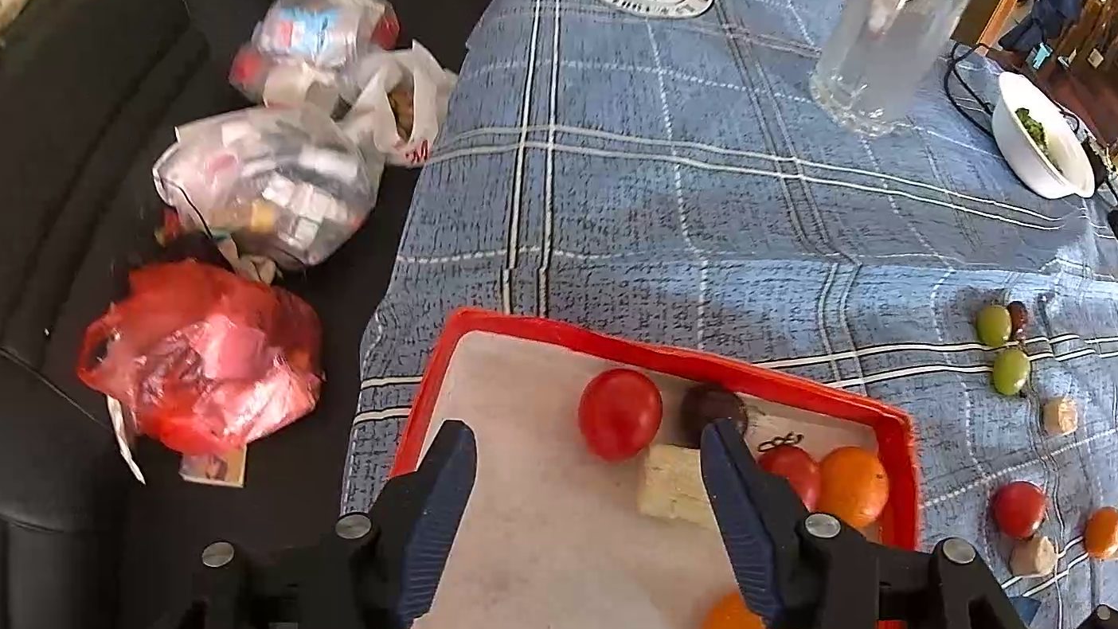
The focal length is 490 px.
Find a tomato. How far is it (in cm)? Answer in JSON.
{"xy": [622, 411], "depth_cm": 16.5}
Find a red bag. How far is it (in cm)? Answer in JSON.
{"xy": [211, 357], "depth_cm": 38.6}
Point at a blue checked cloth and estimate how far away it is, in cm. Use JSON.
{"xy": [622, 173], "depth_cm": 25.6}
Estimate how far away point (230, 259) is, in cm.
49.7
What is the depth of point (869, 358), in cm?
22.1
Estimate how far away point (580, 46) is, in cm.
31.2
